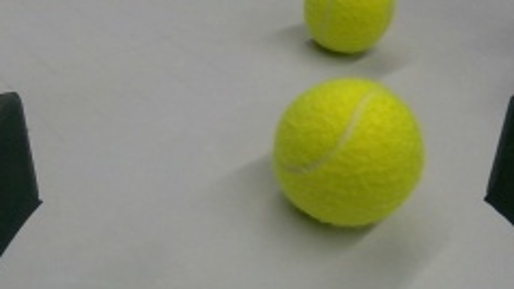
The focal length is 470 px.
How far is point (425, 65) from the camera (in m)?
0.360
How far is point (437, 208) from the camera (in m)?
0.236
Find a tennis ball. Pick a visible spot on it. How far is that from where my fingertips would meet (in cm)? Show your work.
Where the fingertips would meet: at (262, 119), depth: about 10.8 cm
Tennis ball: at (348, 138), depth: about 19.0 cm
Ahead = object depth - fingertip depth = 19.0 - 10.8 = 8.2 cm
Right of the fingertips: about 3.8 cm
Down from the fingertips: about 0.4 cm
Distance = sqrt(ahead^2 + right^2 + down^2) = sqrt(8.2^2 + 3.8^2 + 0.4^2) = 9.0 cm
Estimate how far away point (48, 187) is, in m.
0.226
